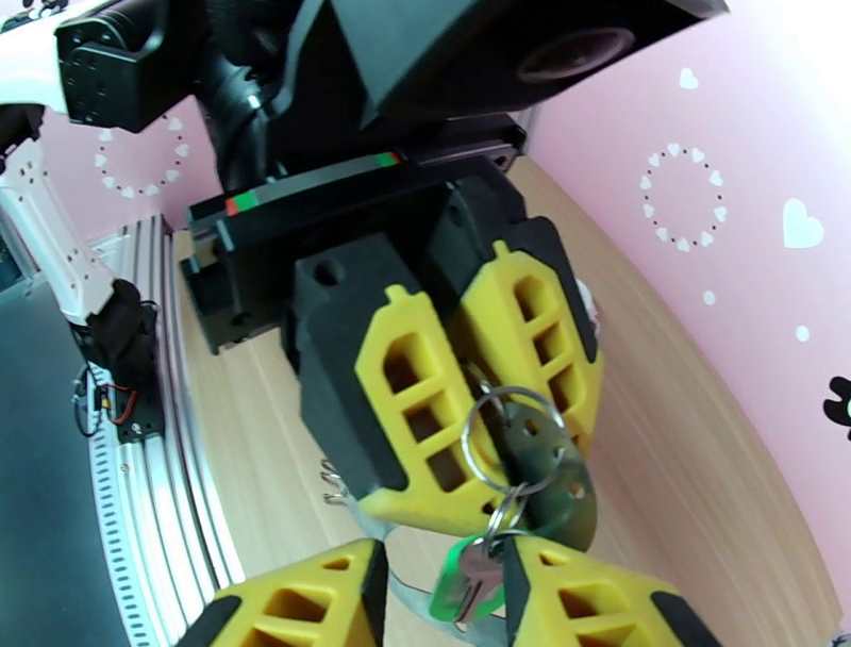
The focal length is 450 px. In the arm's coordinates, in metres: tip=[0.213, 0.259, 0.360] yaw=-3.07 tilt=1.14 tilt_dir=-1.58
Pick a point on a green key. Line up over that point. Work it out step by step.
Green key: at (468, 580)
Going straight down, the gripper lands at: (451, 557)
Error right in the picture ~ 0.006 m
Error up in the picture ~ -0.004 m
Picture right, in the arm's axes = (cos(yaw), sin(yaw)) = (cos(-3.07), sin(-3.07)) = (-0.997, -0.072)
Picture up, in the arm's axes = (-sin(yaw), cos(yaw)) = (0.072, -0.997)
Move = error right * picture right + error up * picture up = 0.006 * (-0.997, -0.072) + (-0.004) * (0.072, -0.997) = (-0.006, 0.004) m
Goal = tip + move = (0.213, 0.259) + (-0.006, 0.004) = (0.207, 0.263) m
Distance to move = sqrt((-0.006)**2 + 0.004**2) = 0.007 m
Already lined up (within 0.02 m)? 0.007 < 0.02, so yes
